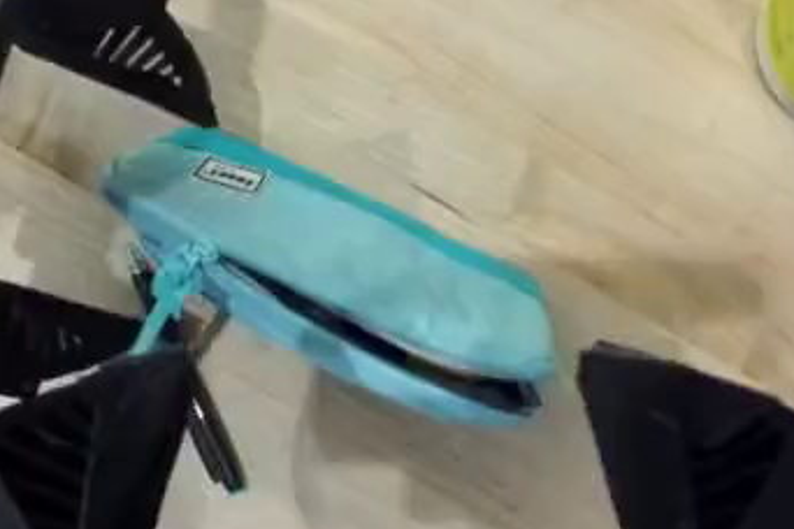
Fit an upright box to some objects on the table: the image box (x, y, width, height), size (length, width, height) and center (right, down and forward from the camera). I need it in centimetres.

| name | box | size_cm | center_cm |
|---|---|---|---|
| teal pencil case | [102, 128, 453, 297] | [21.6, 9.8, 10.0] | [-3.2, 0.7, 40.5] |

